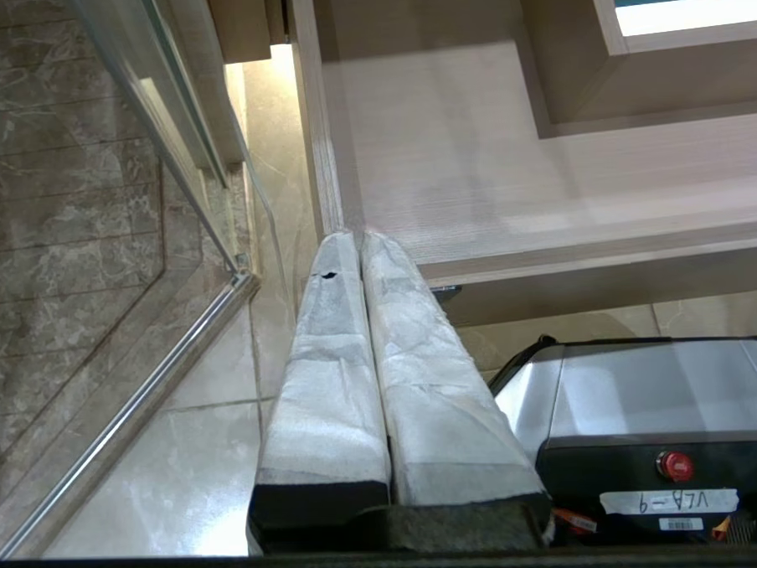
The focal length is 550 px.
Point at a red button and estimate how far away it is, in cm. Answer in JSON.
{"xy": [675, 464], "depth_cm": 51.0}
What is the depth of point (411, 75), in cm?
60.2
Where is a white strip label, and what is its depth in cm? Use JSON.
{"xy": [701, 499], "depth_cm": 51.4}
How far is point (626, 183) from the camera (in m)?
0.569
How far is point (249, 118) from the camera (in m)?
0.887
